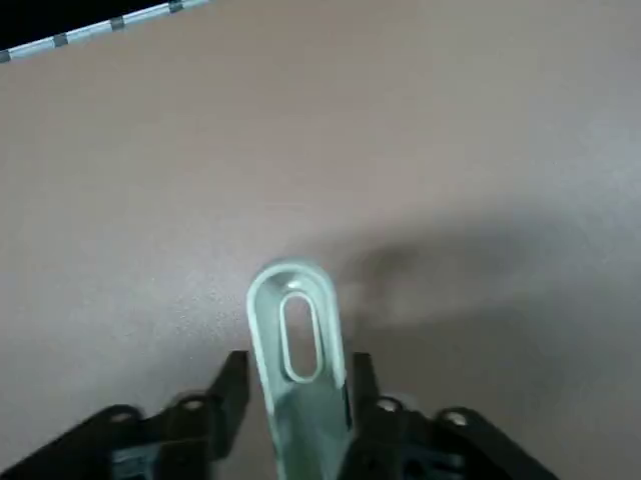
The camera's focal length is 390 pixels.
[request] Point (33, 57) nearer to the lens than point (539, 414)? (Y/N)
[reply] N.
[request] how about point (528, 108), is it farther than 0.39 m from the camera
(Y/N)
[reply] N.
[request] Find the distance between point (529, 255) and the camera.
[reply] 0.224 m.
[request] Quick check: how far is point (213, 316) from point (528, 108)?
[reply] 0.226 m.
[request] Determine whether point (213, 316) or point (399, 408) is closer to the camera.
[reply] Point (399, 408).
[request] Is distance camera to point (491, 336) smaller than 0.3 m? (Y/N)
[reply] Y.
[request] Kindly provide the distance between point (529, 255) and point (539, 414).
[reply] 0.090 m.
